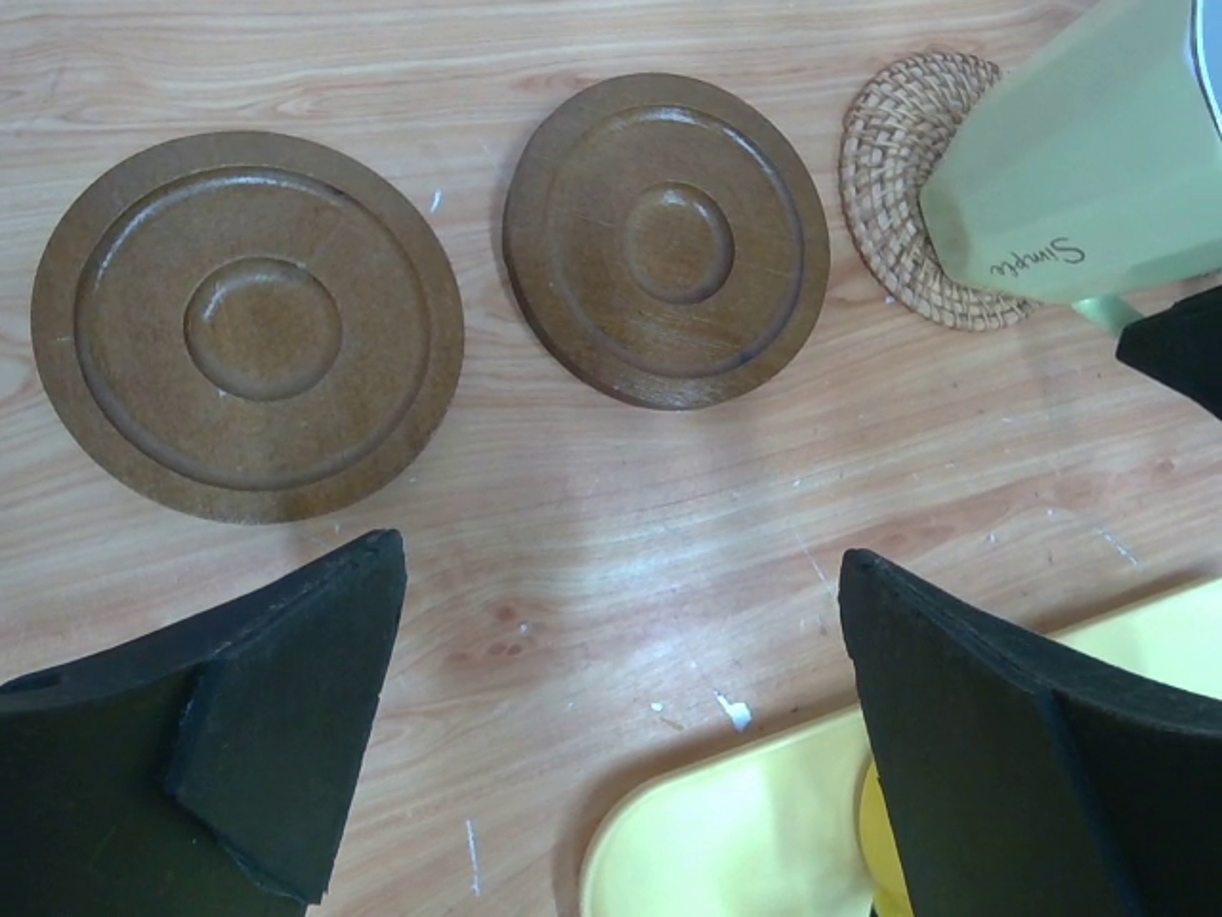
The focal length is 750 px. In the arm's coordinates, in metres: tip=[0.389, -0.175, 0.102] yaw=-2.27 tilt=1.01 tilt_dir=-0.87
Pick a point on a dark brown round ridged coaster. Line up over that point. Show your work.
Dark brown round ridged coaster: at (249, 319)
Spot straight below the gripper: (548, 554)
Offset right in the picture ≈ -0.089 m
Offset up in the picture ≈ 0.064 m
Picture right, in the arm's axes = (cos(yaw), sin(yaw)) = (cos(-2.27), sin(-2.27)) = (-0.644, -0.765)
Picture up, in the arm's axes = (-sin(yaw), cos(yaw)) = (0.765, -0.644)
Move = offset right × picture right + offset up × picture up = -0.089 × (-0.644, -0.765) + 0.064 × (0.765, -0.644) = (0.106, 0.027) m
Target = tip + move = (0.389, -0.175) + (0.106, 0.027) = (0.495, -0.148) m
Length of the move = √(0.106² + 0.027²) = 0.109 m
Lined up before moving (within 0.02 m)? 0.109 ≥ 0.02, so no
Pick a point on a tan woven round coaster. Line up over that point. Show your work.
Tan woven round coaster: at (909, 109)
Spot straight below the gripper: (548, 554)
Offset right in the picture ≈ 0.127 m
Offset up in the picture ≈ 0.166 m
Picture right, in the arm's axes = (cos(yaw), sin(yaw)) = (cos(-2.27), sin(-2.27)) = (-0.644, -0.765)
Picture up, in the arm's axes = (-sin(yaw), cos(yaw)) = (0.765, -0.644)
Move = offset right × picture right + offset up × picture up = 0.127 × (-0.644, -0.765) + 0.166 × (0.765, -0.644) = (0.045, -0.204) m
Target = tip + move = (0.389, -0.175) + (0.045, -0.204) = (0.434, -0.379) m
Length of the move = √(0.045² + (-0.204)²) = 0.209 m
Lined up before moving (within 0.02 m)? 0.209 ≥ 0.02, so no
